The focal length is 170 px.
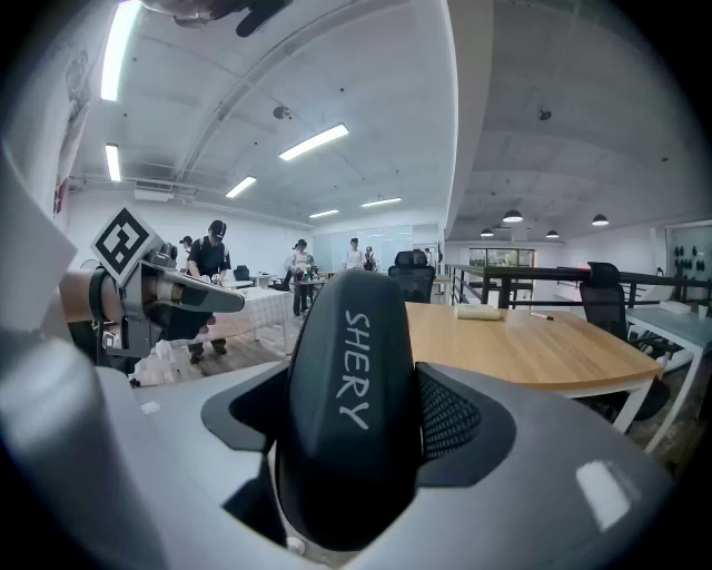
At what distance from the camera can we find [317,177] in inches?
174.36

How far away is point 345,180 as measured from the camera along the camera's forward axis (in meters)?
4.734

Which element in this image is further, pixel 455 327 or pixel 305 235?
pixel 305 235

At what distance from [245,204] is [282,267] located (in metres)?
2.611

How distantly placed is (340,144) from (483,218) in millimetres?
5773

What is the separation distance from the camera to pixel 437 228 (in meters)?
5.190

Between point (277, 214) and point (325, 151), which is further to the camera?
point (277, 214)

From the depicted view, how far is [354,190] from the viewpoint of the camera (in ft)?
17.782

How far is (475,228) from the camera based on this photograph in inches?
220.97

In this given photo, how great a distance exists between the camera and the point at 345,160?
3704 millimetres

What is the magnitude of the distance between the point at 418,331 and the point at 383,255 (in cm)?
537.4

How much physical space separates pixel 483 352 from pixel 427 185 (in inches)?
230.94

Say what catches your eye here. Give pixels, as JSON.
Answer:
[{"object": "case", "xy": [345, 366]}]

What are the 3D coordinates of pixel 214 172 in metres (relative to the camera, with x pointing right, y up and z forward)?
(-3.673, 2.879, 3.119)

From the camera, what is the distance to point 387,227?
18.815 ft

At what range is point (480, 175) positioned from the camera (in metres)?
3.276

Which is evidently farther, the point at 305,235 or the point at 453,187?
the point at 305,235

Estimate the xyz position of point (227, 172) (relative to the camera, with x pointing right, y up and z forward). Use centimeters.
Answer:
(-335.3, 290.4, 330.0)
